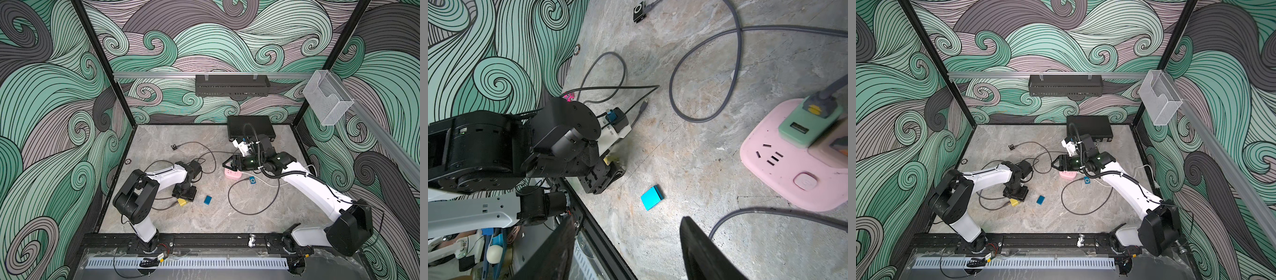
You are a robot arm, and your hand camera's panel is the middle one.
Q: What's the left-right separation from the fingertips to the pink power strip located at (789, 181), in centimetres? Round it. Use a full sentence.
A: Measured sideways from the fingers, the position of the pink power strip located at (789, 181) is 18 cm right.
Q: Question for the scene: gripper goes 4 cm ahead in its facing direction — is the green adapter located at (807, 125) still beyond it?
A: Yep.
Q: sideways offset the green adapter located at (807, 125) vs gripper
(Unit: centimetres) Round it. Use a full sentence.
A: The lateral offset of the green adapter located at (807, 125) from the gripper fingertips is 17 cm right.
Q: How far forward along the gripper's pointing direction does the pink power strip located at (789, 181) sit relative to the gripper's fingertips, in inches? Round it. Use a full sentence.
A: The along-axis distance from the fingertips to the pink power strip located at (789, 181) works out to 3 in.
